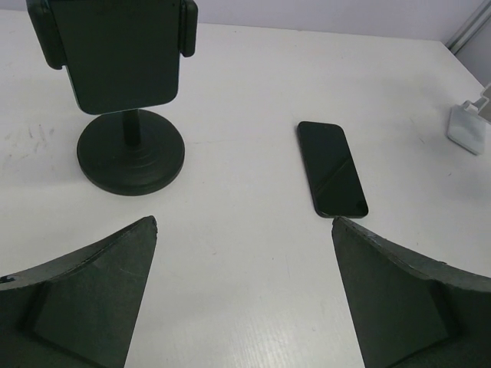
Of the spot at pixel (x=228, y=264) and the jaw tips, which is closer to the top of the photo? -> The jaw tips.
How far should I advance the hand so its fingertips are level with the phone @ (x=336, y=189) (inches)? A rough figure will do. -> Roughly 6 in.
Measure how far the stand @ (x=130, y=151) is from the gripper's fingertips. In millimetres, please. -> Roughly 211 mm.
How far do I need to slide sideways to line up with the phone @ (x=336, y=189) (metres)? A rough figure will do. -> Right by 0.11 m.
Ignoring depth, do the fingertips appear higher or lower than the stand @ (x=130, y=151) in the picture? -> Lower.
